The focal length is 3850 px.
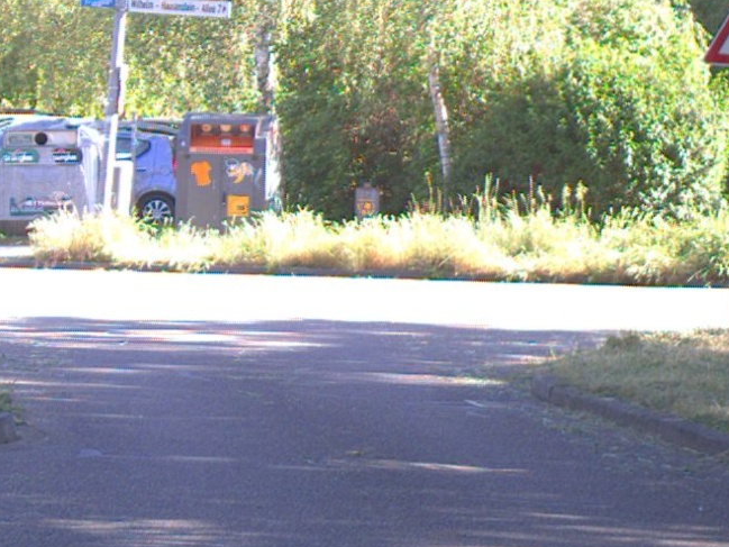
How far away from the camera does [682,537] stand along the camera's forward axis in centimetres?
1552

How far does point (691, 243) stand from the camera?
4622 cm

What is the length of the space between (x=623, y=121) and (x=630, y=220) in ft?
6.37

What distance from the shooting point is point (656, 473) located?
18.6 meters

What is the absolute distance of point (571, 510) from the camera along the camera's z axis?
16.4 meters

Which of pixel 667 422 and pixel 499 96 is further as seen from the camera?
pixel 499 96

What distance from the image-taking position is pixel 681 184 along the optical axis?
50730 mm

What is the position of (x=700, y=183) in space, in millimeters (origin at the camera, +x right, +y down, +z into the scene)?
(4405, -1180, 50921)

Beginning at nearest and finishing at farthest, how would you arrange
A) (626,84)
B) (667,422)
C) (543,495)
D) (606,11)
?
(543,495), (667,422), (626,84), (606,11)

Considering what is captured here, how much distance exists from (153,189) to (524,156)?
568 cm

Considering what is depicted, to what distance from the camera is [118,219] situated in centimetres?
4815

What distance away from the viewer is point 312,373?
991 inches

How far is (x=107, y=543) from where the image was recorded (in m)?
14.3

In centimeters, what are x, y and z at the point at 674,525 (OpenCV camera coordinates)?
(128, 103, 1608)

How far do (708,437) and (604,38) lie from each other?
33821 millimetres

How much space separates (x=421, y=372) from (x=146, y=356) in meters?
1.91

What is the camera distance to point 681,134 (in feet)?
166

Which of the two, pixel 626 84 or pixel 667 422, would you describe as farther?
pixel 626 84

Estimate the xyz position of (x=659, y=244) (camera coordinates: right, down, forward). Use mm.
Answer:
(3557, -349, 46738)

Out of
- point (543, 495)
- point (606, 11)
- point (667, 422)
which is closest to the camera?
point (543, 495)

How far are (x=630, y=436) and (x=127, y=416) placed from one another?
108 inches

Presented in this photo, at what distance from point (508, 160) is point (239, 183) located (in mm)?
3724

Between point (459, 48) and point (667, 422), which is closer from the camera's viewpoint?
point (667, 422)
